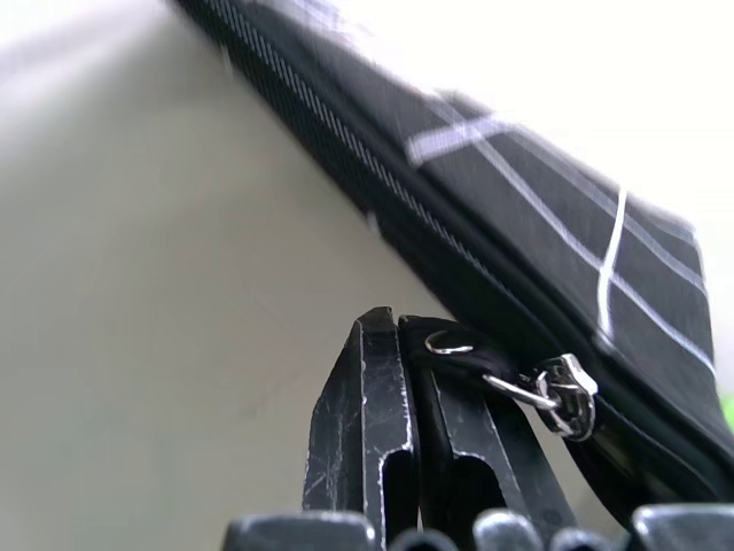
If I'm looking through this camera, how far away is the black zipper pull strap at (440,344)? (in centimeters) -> Roughly 7.2 centimeters.
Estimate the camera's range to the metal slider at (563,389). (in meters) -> Roughly 0.068 meters.
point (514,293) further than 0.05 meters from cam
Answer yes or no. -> Yes.
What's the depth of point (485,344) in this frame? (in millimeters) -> Roughly 73 millimeters.
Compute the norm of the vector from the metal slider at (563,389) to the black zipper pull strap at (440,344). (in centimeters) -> Roughly 1.9 centimeters.
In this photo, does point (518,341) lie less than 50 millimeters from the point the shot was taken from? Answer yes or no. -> No.
